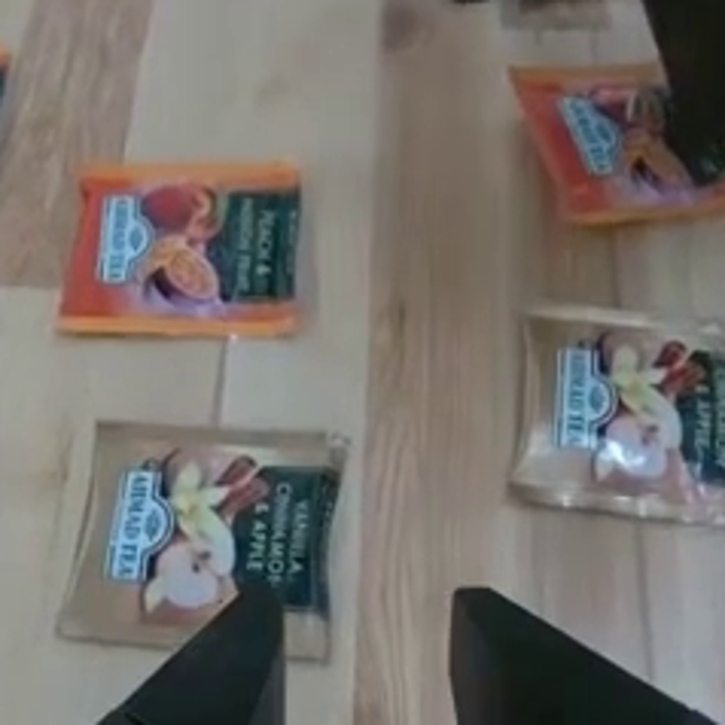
Operator: How wide must the gripper open to fit around the orange tea sachet seen at (187,242) (centimetres)?
Robot: ~7 centimeters
